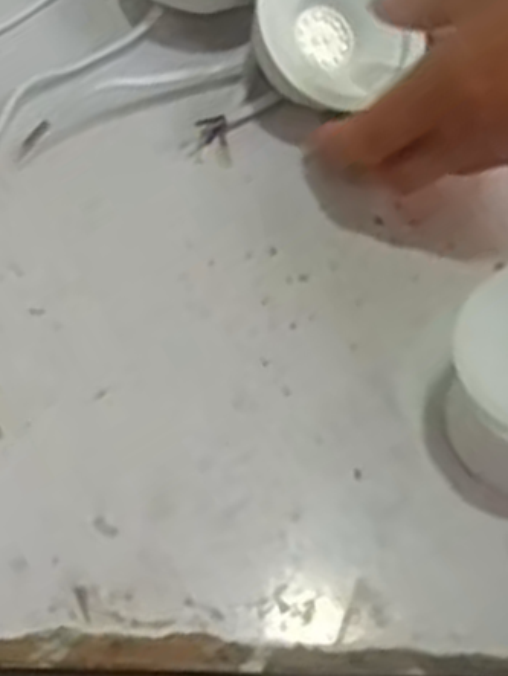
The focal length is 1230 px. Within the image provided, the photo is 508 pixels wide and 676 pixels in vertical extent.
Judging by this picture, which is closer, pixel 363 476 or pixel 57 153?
pixel 363 476

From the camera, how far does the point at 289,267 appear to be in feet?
1.539

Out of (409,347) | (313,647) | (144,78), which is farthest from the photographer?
(144,78)

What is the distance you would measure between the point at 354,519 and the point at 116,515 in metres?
0.082

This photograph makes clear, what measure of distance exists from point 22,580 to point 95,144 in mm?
175

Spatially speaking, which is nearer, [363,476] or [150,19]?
[363,476]

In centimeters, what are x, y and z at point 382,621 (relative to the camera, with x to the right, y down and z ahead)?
(4.2, 9.4, 41.4)

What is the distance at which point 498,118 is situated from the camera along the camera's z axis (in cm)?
41.4

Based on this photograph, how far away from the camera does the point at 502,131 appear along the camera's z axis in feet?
1.370

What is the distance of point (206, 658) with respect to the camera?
40.7cm

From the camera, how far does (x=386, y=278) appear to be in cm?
46.6

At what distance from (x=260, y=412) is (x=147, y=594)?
7.6 centimetres

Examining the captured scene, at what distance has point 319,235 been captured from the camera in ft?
1.557

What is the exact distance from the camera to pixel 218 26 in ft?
1.670

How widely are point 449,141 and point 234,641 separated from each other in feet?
0.610

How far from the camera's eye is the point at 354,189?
1.581 feet

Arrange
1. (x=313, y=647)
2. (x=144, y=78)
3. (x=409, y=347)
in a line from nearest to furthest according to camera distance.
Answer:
(x=313, y=647), (x=409, y=347), (x=144, y=78)

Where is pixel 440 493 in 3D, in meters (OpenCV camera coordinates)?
(0.065, 0.054, 0.433)

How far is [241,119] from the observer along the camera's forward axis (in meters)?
0.493

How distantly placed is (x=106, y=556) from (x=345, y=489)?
86 millimetres

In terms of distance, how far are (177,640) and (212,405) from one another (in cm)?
8.5

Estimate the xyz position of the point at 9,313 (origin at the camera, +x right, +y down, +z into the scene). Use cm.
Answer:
(-9.2, -0.9, 45.7)

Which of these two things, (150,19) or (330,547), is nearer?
(330,547)
